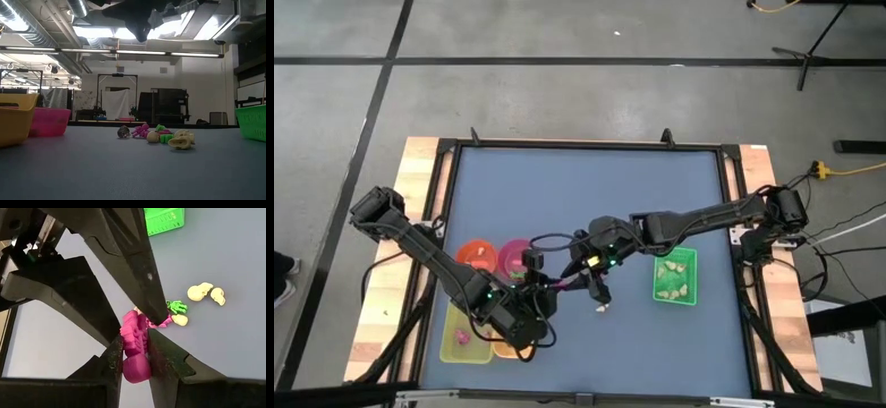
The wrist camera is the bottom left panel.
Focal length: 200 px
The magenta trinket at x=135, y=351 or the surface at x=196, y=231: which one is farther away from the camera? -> surface at x=196, y=231
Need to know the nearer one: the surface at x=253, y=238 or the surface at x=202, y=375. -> surface at x=202, y=375
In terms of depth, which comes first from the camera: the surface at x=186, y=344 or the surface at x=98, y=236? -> surface at x=98, y=236
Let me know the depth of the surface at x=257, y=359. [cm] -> 24.5
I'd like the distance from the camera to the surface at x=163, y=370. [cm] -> 7.5
